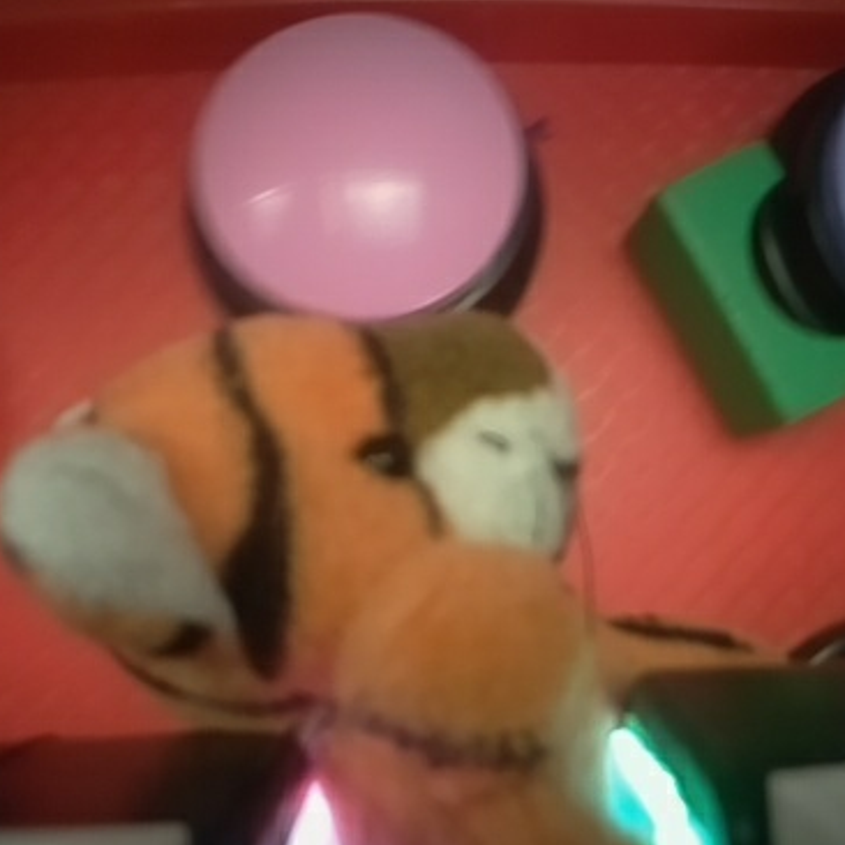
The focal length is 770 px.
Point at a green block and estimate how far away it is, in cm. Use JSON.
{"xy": [774, 370], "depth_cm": 17.1}
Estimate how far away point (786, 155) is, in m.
0.175
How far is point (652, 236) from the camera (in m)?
0.186
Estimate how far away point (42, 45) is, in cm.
17.9
